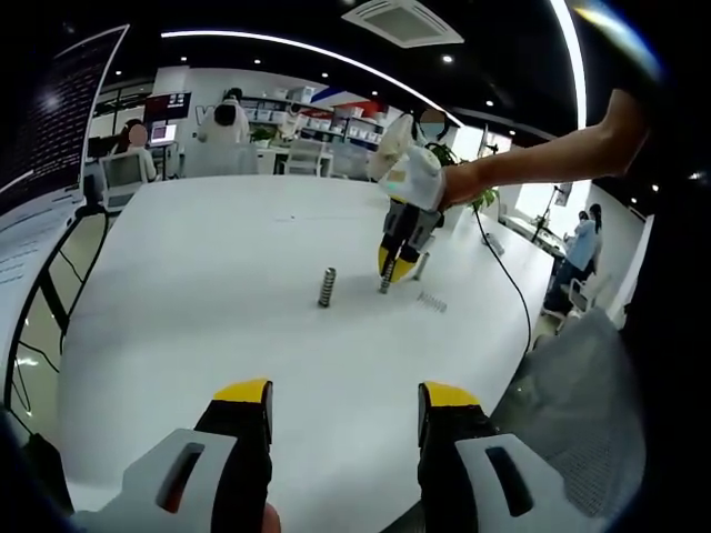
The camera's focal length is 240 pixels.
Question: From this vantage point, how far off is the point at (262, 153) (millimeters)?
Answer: 2504 millimeters

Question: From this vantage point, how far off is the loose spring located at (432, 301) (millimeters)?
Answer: 398 millimeters

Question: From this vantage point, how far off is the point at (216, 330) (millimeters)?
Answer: 238 millimeters

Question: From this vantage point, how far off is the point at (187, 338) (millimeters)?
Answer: 215 millimeters

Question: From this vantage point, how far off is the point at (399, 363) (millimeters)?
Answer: 264 millimeters

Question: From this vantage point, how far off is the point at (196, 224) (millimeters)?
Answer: 445 millimeters

